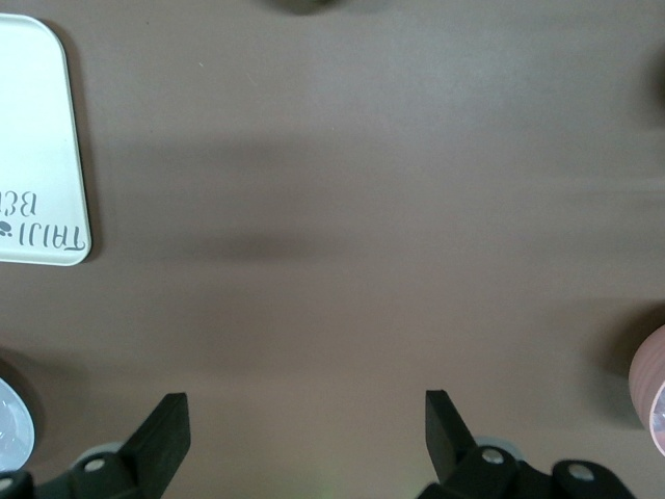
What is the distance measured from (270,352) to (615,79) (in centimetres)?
49.7

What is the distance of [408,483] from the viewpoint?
23.47 inches

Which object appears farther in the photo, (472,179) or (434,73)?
(472,179)

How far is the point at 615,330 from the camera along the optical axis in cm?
49.9

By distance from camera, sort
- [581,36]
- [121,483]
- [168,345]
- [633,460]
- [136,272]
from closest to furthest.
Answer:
[121,483]
[581,36]
[136,272]
[168,345]
[633,460]

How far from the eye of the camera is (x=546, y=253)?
46.9cm

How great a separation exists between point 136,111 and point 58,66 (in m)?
0.086

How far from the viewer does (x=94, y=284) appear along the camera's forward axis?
503 millimetres

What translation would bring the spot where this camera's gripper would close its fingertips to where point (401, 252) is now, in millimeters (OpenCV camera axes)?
(89, -59, 311)

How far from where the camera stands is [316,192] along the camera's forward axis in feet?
1.490

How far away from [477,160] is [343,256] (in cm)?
18.4

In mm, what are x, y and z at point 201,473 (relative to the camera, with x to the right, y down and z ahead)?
(-203, 337, 604)

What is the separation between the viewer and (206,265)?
48.9 cm

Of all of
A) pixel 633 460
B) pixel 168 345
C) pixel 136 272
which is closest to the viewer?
pixel 136 272

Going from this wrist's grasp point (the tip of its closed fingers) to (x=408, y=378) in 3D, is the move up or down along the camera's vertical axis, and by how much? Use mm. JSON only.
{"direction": "down", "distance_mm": 110}

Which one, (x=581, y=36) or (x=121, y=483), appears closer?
(x=121, y=483)

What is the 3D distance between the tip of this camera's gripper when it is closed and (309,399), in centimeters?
41.4

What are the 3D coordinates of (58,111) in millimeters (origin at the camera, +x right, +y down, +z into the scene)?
(-300, -151, 432)

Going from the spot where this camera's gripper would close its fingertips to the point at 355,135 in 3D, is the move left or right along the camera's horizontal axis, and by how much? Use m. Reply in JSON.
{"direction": "right", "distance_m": 0.033}

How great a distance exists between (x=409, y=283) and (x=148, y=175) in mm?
329

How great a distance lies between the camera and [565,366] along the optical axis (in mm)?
519

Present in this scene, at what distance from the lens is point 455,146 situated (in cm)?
43.2

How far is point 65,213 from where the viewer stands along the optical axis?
0.470 m

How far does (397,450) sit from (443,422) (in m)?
0.511

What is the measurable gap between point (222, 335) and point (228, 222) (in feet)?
0.500

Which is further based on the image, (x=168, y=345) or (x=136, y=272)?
(x=168, y=345)

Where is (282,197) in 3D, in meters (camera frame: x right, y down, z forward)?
(-0.060, -0.061, 0.457)
